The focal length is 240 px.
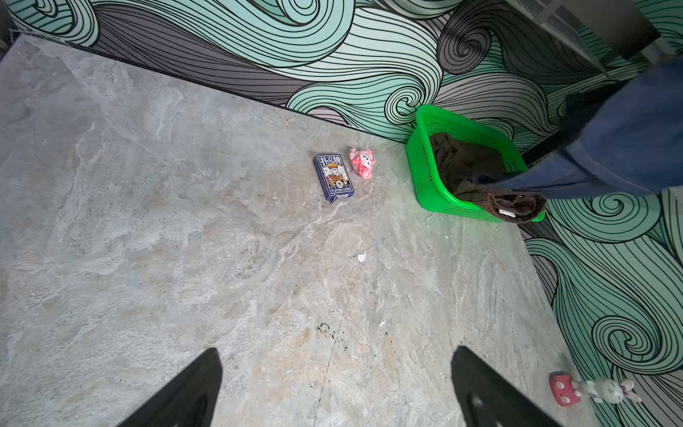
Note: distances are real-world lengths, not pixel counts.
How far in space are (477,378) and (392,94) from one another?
58.8 centimetres

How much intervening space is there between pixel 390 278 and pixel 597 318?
0.590 metres

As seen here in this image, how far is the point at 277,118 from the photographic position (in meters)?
0.503

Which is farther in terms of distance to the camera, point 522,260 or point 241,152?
point 522,260

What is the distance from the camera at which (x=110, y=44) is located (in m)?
0.416

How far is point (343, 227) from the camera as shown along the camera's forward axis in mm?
462

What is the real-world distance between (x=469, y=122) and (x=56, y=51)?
2.754 ft

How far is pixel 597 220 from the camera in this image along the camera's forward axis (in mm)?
622

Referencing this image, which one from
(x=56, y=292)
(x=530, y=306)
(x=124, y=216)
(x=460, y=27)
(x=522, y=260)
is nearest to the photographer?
(x=56, y=292)

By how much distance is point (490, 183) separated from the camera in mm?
488

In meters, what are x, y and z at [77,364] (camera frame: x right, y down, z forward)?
(-0.277, 0.144, 0.255)

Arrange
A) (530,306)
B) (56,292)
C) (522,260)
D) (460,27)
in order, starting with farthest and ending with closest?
1. (522,260)
2. (530,306)
3. (460,27)
4. (56,292)

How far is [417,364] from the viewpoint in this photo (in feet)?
1.351

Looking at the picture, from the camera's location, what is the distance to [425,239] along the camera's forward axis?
1.768 feet

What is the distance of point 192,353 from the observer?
29.7 cm

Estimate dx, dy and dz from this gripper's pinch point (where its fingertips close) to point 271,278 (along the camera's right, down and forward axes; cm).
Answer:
(-10.0, 3.4, 27.7)

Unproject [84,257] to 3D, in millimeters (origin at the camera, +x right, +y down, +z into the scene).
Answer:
(-308, 43, 292)

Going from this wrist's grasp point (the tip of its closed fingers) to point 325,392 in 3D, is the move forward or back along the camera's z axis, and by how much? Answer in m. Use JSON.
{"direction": "forward", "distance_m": 0.245}

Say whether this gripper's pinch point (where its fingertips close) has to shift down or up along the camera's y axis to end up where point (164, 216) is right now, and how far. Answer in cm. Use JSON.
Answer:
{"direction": "up", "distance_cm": 5.6}

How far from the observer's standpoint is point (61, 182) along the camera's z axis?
0.312 metres

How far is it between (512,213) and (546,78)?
1.061 feet

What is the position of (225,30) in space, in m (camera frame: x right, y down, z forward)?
(-0.194, -0.310, 0.419)

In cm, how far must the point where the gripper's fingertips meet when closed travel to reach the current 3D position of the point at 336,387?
30.9

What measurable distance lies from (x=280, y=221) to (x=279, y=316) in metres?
0.144

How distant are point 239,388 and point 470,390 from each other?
313mm

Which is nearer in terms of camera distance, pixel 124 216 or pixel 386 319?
pixel 124 216

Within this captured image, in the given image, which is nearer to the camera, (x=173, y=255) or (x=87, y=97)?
(x=173, y=255)
